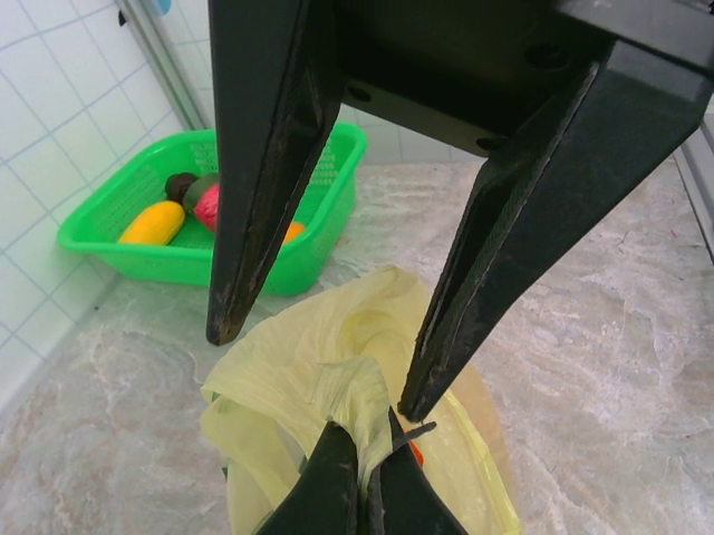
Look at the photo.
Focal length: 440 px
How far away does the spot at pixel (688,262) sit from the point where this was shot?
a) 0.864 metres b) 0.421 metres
b)
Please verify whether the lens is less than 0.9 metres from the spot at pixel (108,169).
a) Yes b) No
a)
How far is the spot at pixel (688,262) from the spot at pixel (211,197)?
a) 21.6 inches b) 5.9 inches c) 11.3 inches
a)
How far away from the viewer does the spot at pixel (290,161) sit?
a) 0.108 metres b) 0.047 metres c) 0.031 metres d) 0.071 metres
a)
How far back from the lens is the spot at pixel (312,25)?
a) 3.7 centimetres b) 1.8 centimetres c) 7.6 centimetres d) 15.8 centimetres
c)
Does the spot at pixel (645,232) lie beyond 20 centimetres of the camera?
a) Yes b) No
a)
